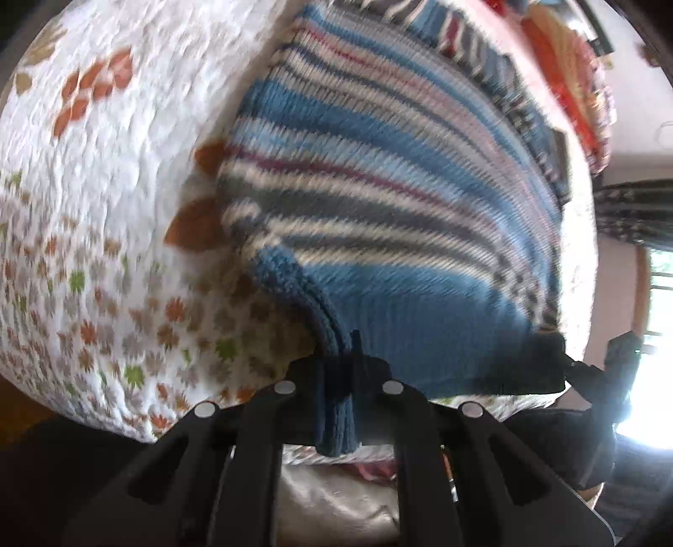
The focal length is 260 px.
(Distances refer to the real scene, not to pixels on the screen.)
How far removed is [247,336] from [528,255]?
33.3 cm

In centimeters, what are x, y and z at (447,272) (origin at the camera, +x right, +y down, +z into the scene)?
(8.6, -0.4, 18.9)

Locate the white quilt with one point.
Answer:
(105,177)

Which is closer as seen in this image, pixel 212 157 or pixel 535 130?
pixel 212 157

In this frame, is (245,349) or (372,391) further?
(245,349)

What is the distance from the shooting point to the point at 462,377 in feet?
0.626

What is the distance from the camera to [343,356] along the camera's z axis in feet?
0.342

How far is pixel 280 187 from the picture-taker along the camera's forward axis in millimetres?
135

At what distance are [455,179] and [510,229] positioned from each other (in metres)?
0.110

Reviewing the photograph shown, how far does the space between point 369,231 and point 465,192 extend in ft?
0.379

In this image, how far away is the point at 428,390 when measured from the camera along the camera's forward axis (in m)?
0.175

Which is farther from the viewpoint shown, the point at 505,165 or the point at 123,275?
the point at 505,165

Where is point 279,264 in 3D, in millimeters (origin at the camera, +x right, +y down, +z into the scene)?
(-26, -6, 117)

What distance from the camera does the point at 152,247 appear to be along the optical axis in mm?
107

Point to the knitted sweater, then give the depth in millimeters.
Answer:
[378,202], 163 millimeters

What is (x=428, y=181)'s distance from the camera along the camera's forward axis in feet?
0.602

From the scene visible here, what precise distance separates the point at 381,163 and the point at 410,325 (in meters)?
0.112

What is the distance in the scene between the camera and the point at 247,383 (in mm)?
132

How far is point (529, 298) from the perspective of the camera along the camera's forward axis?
27.3 centimetres
